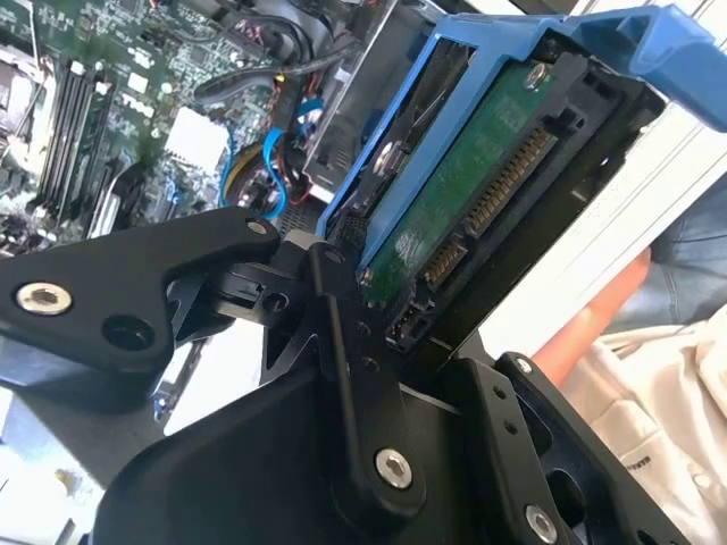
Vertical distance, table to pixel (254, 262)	31 centimetres.
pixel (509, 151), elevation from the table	31 centimetres.
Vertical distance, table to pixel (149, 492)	36 centimetres.
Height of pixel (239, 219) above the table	30 centimetres.
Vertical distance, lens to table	40 centimetres.
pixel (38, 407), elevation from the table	35 centimetres.
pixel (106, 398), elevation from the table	35 centimetres.
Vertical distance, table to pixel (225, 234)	31 centimetres.
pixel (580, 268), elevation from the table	0 centimetres.
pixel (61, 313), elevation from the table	34 centimetres.
